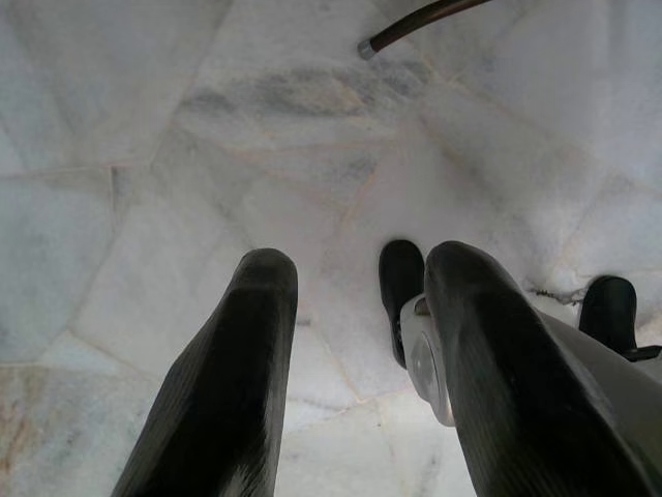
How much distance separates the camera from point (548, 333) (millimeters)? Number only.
68
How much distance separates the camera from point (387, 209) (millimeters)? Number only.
639
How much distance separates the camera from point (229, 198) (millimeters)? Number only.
651
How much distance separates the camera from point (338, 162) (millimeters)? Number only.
641
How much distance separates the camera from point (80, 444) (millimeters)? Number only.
673
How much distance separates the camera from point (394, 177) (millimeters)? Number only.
639
